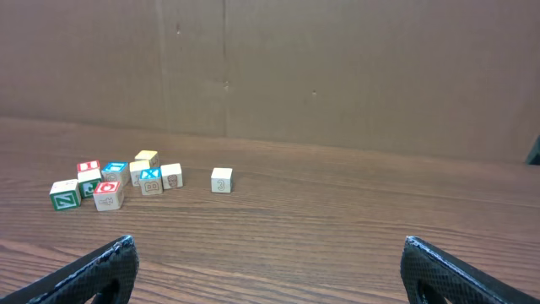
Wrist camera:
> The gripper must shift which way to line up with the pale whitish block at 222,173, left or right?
left
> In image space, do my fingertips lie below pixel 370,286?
no
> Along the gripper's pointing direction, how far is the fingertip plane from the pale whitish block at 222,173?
31.0 centimeters
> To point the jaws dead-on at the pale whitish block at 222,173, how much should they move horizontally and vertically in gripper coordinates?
left 7.4 centimeters and down 14.3 centimeters
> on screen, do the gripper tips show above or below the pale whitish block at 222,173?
below
